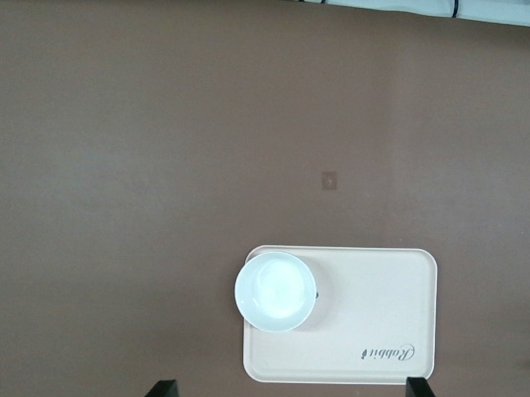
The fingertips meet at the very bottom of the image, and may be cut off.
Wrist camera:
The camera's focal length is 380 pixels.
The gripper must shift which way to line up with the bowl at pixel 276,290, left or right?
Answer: left
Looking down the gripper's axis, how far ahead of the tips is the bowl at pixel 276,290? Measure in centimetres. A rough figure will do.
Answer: 43
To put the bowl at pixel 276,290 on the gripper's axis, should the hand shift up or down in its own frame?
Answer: down
